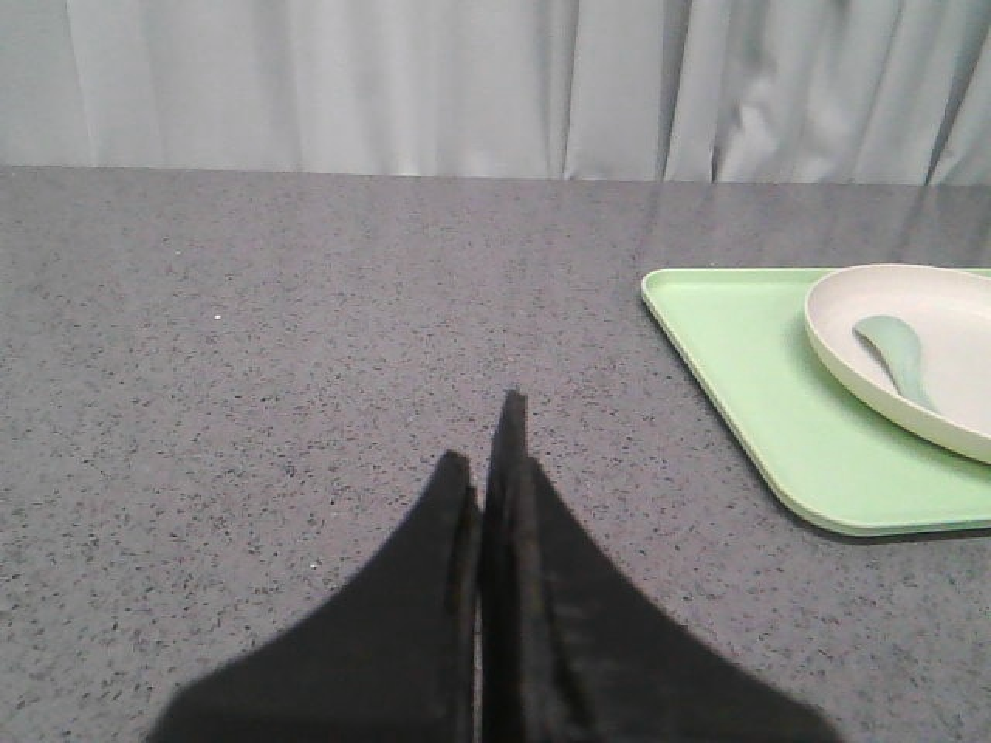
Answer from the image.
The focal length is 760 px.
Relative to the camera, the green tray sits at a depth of 405 millimeters.
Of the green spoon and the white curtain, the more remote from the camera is the white curtain.
